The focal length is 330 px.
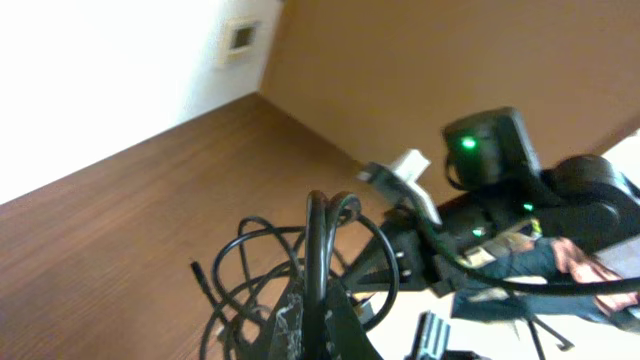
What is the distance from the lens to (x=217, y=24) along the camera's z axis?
72.4 cm

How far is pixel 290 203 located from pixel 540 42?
25.34 inches

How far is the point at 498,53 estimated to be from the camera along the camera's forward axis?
28.09 inches

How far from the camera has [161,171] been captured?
2.326ft

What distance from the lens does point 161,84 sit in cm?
68.6

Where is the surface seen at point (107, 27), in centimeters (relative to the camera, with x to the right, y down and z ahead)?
(-34.0, -24.4, 51.2)

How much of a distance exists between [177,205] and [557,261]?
5.758 ft

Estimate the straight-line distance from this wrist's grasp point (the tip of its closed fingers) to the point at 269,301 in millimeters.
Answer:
545

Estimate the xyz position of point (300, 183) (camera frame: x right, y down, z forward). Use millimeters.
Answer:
(-53, 7, 854)

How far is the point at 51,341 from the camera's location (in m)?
0.439

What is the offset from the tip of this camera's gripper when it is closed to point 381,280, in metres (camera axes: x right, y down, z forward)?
(0.060, 0.063, 0.218)

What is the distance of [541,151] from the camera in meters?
0.773

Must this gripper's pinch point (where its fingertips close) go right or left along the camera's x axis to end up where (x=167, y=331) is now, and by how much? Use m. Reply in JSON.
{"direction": "left", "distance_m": 0.237}

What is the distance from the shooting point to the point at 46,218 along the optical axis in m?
0.547

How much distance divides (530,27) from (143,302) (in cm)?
89.3

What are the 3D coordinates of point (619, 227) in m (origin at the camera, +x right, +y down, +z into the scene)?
(0.244, 0.038, 0.262)

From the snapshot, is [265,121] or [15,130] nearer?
[15,130]

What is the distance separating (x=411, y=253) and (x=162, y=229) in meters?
0.495

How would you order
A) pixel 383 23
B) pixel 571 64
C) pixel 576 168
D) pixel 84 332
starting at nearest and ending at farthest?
pixel 576 168
pixel 84 332
pixel 571 64
pixel 383 23

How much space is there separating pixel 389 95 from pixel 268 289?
1.921 ft

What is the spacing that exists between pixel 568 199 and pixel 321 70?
2.539 feet

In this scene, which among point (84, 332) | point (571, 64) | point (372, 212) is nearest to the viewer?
point (84, 332)

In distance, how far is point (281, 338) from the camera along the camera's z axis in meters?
0.061

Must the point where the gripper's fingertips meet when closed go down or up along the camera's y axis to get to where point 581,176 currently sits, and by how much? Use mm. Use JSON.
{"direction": "up", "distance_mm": 37}

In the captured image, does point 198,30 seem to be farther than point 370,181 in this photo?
Yes

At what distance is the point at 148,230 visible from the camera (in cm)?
60.2

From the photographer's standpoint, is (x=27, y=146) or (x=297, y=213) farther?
(x=297, y=213)
